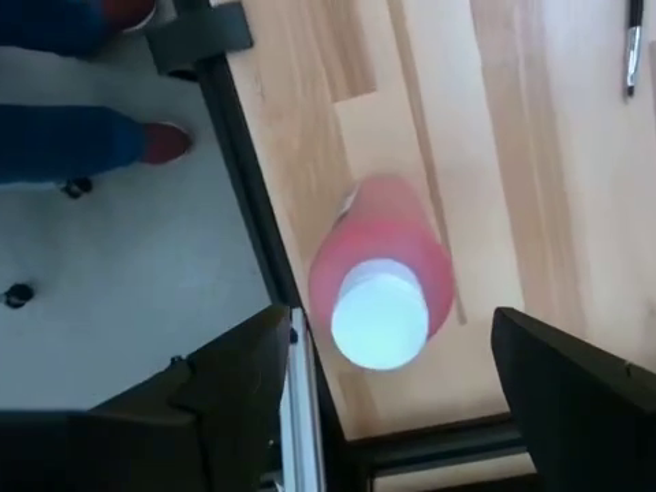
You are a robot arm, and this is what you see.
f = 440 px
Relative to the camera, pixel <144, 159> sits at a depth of 99.6 centimetres.
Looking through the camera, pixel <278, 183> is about 28.0 centimetres away.
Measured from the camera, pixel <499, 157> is 25.8 centimetres away.
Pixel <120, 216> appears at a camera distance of 114.1 centimetres.
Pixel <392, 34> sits 24.9 centimetres from the camera.
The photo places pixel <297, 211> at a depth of 28.3 centimetres.
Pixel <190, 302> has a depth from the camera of 117.4 centimetres.
